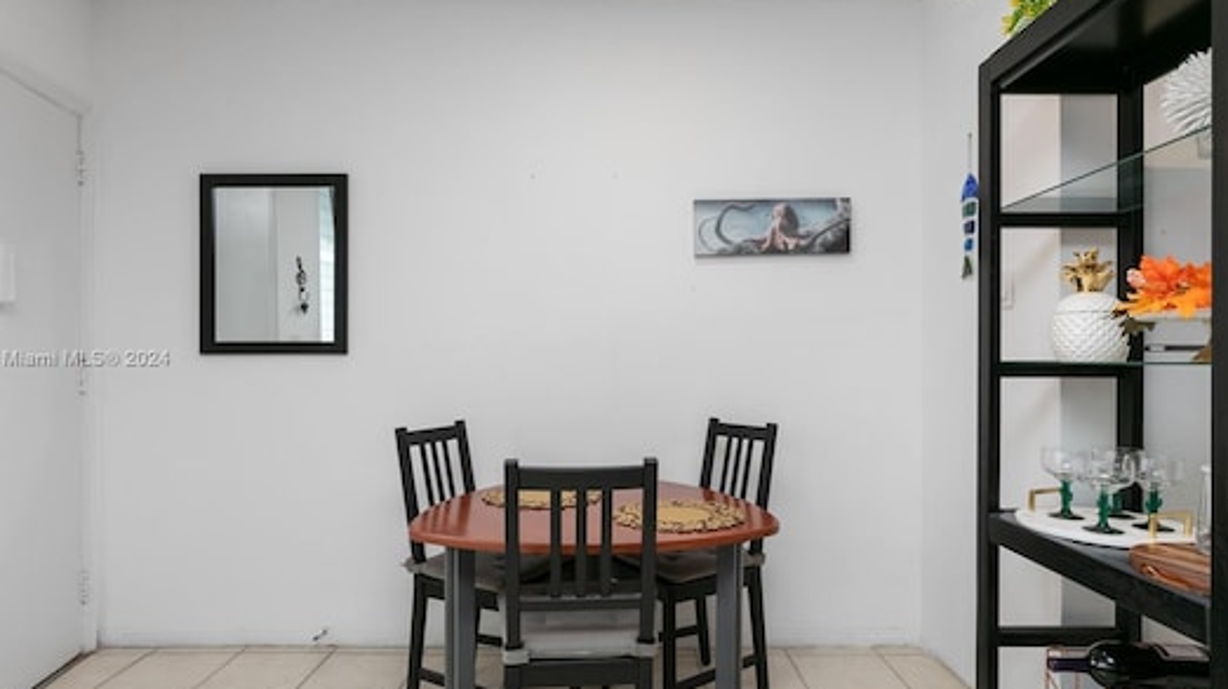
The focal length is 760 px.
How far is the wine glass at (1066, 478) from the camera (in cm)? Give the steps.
Edges: (1062, 448), (1062, 519)
Real span ≈ 17.3 cm
Span in the image = 519 − 448 = 71 px
Depth = focal length × real span ÷ span in the image = 760 × 17.3 ÷ 71 = 185.2 cm
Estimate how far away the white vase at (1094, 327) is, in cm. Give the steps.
Edges: (1051, 336), (1128, 336)
Real span ≈ 18.4 cm
Span in the image = 1128 − 1051 = 77 px
Depth = focal length × real span ÷ span in the image = 760 × 18.4 ÷ 77 = 181.6 cm
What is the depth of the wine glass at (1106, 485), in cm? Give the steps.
Edges: (1110, 448), (1110, 534)
Real span ≈ 20.0 cm
Span in the image = 534 − 448 = 86 px
Depth = focal length × real span ÷ span in the image = 760 × 20.0 ÷ 86 = 176.7 cm
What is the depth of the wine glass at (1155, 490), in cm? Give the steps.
Edges: (1159, 455), (1152, 542)
Real span ≈ 20.1 cm
Span in the image = √((1159 − 1152)² + (542 − 455)²) = 87 px
Depth = focal length × real span ÷ span in the image = 760 × 20.1 ÷ 87 = 175.6 cm
